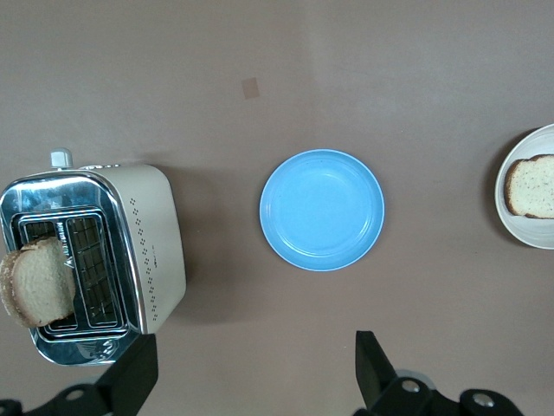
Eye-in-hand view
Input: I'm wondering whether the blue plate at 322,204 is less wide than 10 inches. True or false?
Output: True.
